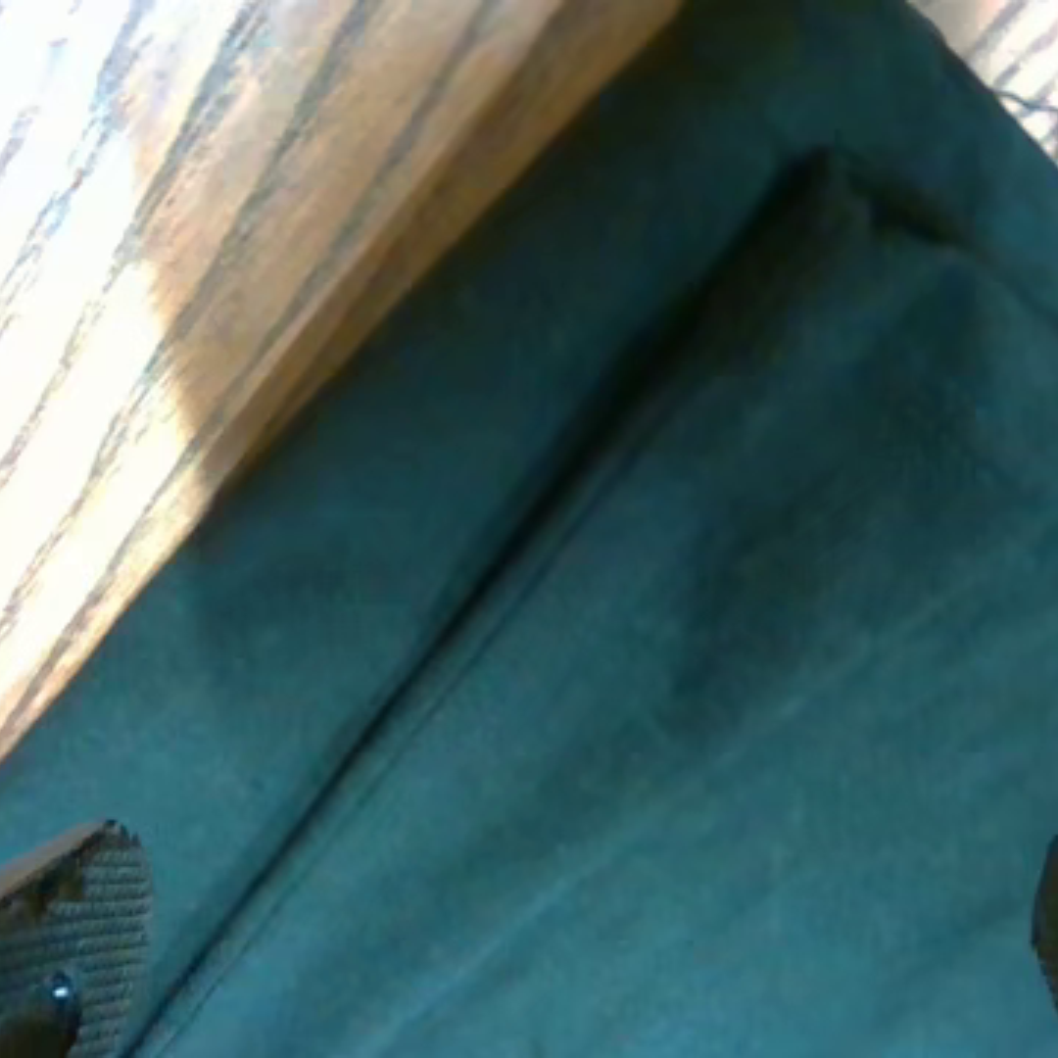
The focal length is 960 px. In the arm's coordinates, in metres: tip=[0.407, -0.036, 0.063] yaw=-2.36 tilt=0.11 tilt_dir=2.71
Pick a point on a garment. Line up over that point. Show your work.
Garment: pixel (792, 559)
Spot straight below the gripper: (576, 528)
Error right in the picture ~ 0.035 m
Error up in the picture ~ -0.007 m
Picture right, in the arm's axes = (cos(yaw), sin(yaw)) = (cos(-2.36), sin(-2.36)) = (-0.710, -0.704)
Picture up, in the arm's axes = (-sin(yaw), cos(yaw)) = (0.704, -0.710)
Move = error right * picture right + error up * picture up = 0.035 * (-0.710, -0.704) + (-0.007) * (0.704, -0.710) = (-0.030, -0.020) m
Target = tip + move = (0.407, -0.036) + (-0.030, -0.020) = (0.377, -0.056) m
Length of the move = sqrt((-0.030)**2 + (-0.020)**2) = 0.036 m
Already lined up (within 0.02 m)? 0.036 >= 0.02, so no
